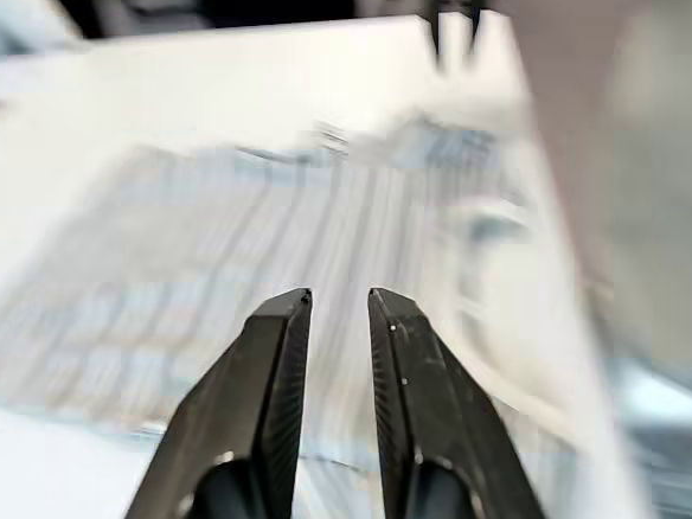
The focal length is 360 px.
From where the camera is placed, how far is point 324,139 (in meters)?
0.385

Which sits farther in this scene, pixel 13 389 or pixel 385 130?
pixel 385 130

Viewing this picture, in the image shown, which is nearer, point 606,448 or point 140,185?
point 606,448

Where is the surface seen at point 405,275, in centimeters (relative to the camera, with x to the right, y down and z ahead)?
(4.4, 1.2, 26.2)

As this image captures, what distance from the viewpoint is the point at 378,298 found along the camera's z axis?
8.8 cm

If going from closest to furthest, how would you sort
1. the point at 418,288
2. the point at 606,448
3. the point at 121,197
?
the point at 606,448 < the point at 418,288 < the point at 121,197

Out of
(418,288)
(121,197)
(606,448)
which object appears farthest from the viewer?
(121,197)

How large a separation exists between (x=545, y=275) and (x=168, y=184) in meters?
0.344

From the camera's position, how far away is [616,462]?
0.177m

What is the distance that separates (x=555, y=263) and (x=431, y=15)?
0.220 metres

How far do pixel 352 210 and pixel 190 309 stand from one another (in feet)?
0.499

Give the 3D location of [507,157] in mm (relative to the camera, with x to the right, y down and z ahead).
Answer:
(150, -94, 337)

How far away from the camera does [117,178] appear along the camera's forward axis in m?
0.376

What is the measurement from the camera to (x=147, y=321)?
9.95 inches

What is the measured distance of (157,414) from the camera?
208 millimetres

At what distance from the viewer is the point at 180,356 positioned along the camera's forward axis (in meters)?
0.233

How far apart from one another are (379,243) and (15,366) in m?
0.267

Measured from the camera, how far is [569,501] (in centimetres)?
16.6

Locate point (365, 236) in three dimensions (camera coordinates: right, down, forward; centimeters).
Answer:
(1.6, -1.9, 29.3)

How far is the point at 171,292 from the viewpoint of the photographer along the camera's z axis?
0.883 ft

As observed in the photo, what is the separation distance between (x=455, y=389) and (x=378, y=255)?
0.722 ft

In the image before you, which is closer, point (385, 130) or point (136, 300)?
point (136, 300)

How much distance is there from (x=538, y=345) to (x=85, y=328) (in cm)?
30.5
